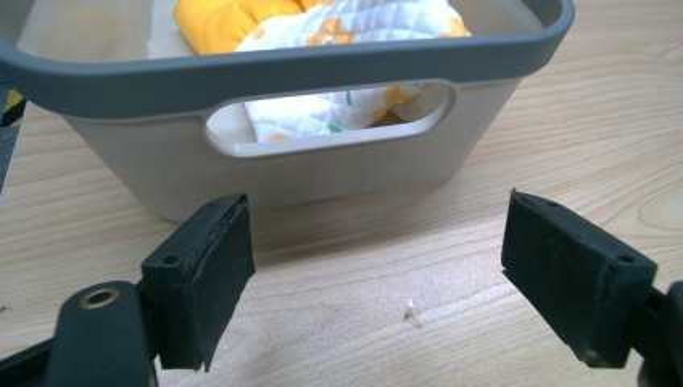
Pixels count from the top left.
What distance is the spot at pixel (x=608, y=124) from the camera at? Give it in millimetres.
~231 millimetres
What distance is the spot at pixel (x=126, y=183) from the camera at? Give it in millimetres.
~135 millimetres
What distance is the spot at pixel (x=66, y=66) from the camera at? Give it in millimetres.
~84 millimetres
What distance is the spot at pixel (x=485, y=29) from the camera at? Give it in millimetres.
~167 millimetres
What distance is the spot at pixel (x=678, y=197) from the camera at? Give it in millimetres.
~199 millimetres
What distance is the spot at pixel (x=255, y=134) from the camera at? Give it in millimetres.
~179 millimetres
